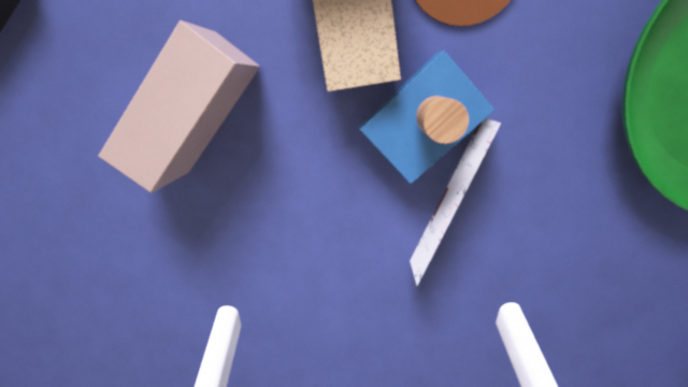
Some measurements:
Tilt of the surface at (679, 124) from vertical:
90°
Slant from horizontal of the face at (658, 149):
21°
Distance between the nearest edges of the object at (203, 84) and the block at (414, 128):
4 inches
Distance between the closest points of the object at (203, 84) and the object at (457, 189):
7 inches
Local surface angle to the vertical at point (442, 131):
90°
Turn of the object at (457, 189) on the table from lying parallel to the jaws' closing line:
67°
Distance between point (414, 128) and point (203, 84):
6 inches
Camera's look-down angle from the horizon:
75°
